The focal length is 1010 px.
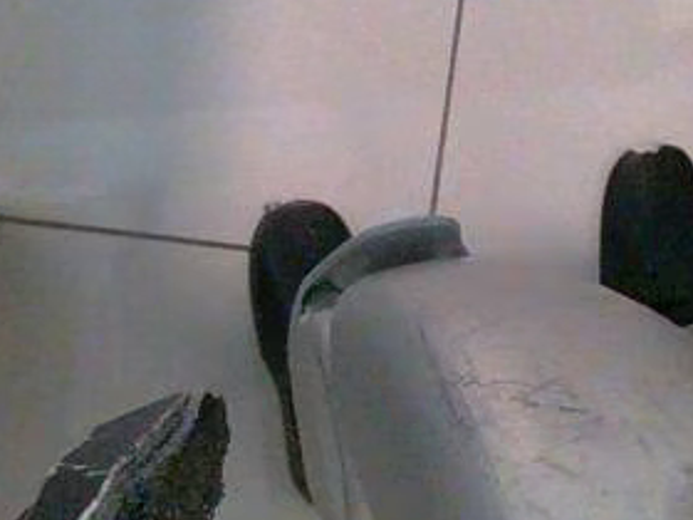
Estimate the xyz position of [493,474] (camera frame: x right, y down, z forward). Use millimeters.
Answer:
(23, 33, 154)

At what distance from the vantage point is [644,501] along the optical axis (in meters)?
0.14

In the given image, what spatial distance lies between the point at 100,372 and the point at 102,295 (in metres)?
0.05

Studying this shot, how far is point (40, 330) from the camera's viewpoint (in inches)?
24.80

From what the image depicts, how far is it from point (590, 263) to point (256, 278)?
0.727ft

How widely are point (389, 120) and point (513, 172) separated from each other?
0.288 ft

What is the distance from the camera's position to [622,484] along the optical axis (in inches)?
5.64

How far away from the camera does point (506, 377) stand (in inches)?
6.92

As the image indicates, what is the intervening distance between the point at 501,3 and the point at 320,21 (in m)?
0.12

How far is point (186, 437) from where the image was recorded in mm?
105

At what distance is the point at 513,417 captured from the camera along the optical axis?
0.17 meters

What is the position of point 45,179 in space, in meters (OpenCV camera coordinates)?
(-0.182, -0.049, 0.614)

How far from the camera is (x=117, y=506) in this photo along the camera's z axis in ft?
0.29

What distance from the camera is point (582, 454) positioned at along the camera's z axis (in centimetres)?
15.1

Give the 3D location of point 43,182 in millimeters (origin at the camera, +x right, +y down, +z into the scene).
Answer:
(-184, -47, 614)

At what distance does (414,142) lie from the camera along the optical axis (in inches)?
25.17
